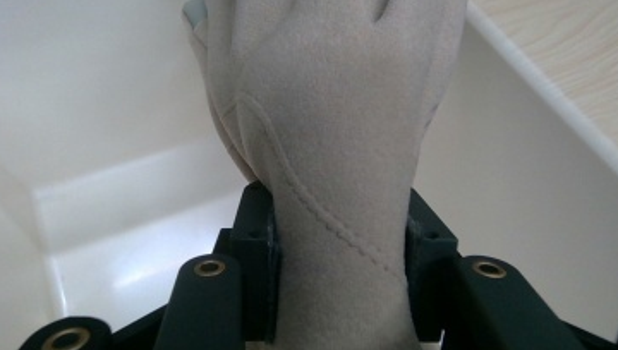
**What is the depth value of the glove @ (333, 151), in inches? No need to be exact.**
3 in

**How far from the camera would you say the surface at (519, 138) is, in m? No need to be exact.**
0.32 m

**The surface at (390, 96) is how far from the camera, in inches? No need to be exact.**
3 in

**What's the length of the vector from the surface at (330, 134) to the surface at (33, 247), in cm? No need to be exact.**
23 cm

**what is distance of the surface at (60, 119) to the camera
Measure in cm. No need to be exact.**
22 cm

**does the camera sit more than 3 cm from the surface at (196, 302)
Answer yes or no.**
Yes

